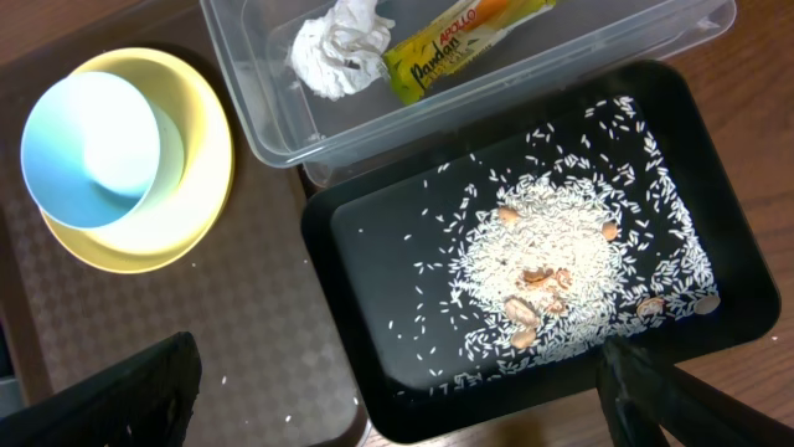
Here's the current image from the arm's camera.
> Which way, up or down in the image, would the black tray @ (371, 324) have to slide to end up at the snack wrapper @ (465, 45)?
up
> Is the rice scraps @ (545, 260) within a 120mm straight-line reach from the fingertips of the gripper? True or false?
false
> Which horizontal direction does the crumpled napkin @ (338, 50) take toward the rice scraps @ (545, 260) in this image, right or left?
right
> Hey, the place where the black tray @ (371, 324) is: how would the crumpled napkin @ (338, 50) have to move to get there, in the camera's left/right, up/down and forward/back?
22mm to the right, 202mm down and 34mm forward
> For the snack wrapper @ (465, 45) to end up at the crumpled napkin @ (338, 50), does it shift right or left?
left
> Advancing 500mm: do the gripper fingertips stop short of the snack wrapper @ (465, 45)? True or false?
false
